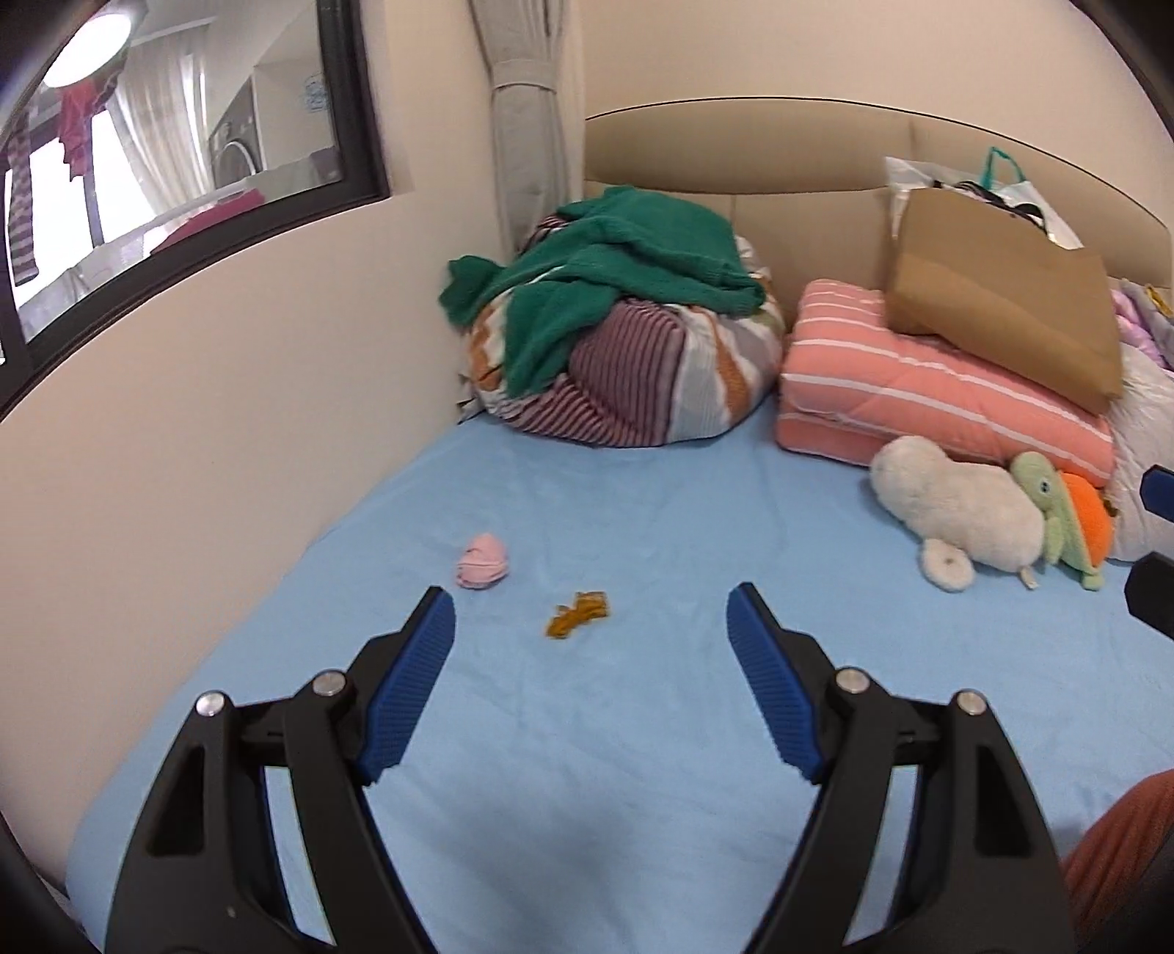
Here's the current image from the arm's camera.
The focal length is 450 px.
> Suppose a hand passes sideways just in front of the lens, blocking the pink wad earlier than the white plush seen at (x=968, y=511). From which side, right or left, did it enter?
left
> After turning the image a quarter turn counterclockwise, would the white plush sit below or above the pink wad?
above
